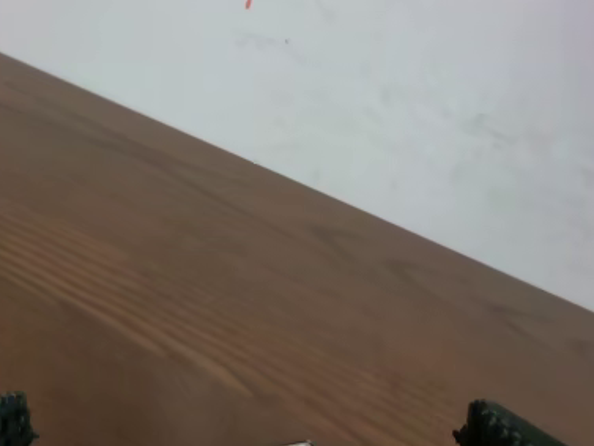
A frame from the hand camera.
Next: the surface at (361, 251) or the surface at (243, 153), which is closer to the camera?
the surface at (361, 251)

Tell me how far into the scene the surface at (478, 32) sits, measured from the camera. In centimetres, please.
53.5 centimeters

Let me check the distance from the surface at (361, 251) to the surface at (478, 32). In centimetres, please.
24.8 centimeters

